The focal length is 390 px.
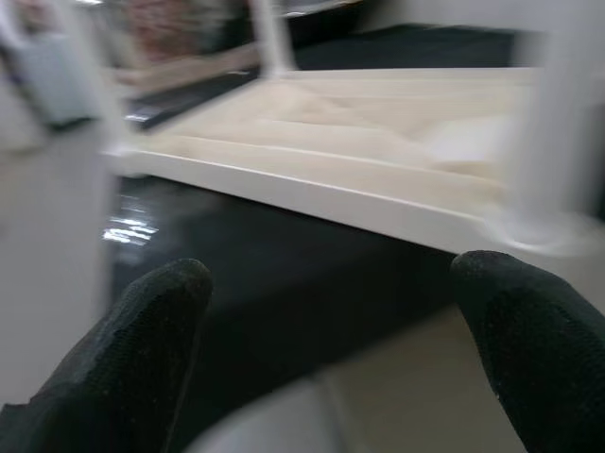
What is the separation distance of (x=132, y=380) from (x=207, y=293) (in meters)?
0.036

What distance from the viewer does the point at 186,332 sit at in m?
0.084

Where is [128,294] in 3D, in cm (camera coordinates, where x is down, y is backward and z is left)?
(1.4, -7.7, 3.6)

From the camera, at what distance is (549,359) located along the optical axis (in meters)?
0.066

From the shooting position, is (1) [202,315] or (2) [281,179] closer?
(1) [202,315]

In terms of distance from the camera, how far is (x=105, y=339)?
65 mm

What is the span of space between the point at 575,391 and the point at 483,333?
0.025 metres

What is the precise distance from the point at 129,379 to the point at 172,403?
17mm

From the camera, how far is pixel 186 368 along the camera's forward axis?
0.085 metres

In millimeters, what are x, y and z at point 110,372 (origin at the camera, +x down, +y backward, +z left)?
(23, -61, 31)

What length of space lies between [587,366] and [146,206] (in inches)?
15.32

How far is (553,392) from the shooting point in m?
0.065

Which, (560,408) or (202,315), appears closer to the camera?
(560,408)

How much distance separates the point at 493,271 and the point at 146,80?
954 millimetres

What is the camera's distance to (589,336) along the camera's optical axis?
0.205 feet

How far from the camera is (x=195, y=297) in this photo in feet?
0.295

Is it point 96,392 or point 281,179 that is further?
point 281,179

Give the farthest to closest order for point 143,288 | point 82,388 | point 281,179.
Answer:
point 281,179, point 143,288, point 82,388

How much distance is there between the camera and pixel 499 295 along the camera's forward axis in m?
0.081

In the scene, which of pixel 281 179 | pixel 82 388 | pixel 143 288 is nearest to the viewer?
pixel 82 388

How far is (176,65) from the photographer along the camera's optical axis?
900 millimetres

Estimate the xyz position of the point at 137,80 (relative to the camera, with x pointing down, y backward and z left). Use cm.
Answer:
(-33.6, -87.9, 38.7)

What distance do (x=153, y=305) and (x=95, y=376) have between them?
0.018 meters
